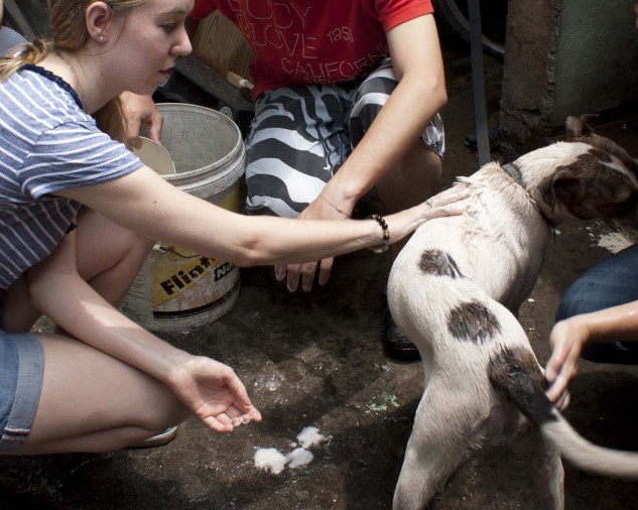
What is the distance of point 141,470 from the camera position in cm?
282

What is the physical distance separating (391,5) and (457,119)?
60.9 inches

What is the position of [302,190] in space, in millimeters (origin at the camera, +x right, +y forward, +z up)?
(-55, 3200, 223)

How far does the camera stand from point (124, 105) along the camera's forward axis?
122 inches

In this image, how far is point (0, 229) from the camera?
2291 mm

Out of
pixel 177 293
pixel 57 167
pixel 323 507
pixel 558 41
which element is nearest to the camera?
pixel 57 167

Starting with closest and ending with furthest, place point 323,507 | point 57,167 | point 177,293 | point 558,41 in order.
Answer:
1. point 57,167
2. point 323,507
3. point 177,293
4. point 558,41

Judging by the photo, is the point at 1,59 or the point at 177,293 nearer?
the point at 1,59

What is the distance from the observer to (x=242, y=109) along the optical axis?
13.1 ft

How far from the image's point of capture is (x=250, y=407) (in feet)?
7.97

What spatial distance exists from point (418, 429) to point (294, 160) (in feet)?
4.36

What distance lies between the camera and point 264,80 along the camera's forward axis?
3.61m

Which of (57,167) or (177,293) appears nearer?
(57,167)

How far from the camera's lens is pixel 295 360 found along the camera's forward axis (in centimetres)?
321

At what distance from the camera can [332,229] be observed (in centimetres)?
246

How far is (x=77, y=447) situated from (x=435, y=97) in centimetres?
150

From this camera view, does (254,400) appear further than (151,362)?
Yes

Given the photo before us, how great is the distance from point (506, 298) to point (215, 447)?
999 millimetres

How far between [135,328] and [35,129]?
628 millimetres

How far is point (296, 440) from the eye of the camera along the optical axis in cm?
290

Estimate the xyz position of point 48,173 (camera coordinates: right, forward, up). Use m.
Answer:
(-0.62, 2.14, 0.19)

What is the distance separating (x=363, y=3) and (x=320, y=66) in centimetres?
32

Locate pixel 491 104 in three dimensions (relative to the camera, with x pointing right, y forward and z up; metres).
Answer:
(0.87, 4.60, 0.76)
